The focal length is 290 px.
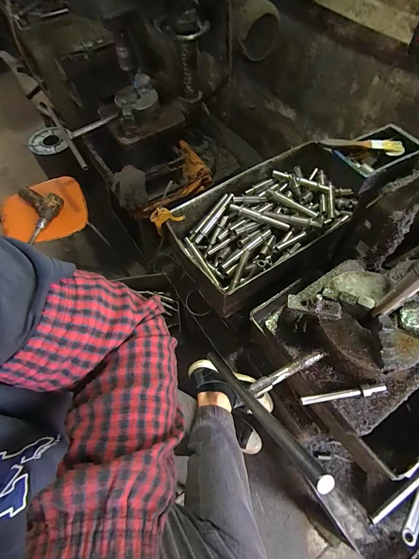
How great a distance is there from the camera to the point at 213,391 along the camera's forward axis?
746mm

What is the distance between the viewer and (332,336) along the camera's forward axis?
52.5 centimetres

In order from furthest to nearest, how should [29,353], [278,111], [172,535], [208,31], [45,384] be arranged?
[278,111]
[208,31]
[172,535]
[45,384]
[29,353]

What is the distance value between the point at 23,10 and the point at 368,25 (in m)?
1.626

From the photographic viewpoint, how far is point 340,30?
119.3cm

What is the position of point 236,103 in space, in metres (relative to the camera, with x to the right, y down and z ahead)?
(0.183, -1.175, 1.951)

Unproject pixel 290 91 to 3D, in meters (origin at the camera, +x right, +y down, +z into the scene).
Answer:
(0.447, -1.031, 1.608)

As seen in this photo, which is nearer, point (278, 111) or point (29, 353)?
point (29, 353)

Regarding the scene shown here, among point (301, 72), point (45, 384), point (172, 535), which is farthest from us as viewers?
point (301, 72)

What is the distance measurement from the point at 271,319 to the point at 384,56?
1.237 meters

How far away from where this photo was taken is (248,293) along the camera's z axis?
2.581 feet

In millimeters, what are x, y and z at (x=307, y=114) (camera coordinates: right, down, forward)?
(534, -897, 1592)

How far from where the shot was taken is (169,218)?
0.838 metres

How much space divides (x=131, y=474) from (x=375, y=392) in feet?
1.657

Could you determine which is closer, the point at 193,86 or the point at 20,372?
the point at 20,372

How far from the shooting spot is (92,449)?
0.644 feet

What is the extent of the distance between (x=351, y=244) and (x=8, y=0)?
206.9 centimetres

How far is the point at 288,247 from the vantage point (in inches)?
31.81

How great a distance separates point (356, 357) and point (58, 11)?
6.494 ft

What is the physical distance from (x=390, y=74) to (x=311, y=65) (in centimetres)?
43.6

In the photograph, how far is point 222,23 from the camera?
1059mm

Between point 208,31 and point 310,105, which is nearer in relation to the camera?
point 208,31

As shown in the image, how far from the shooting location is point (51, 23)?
1462 millimetres
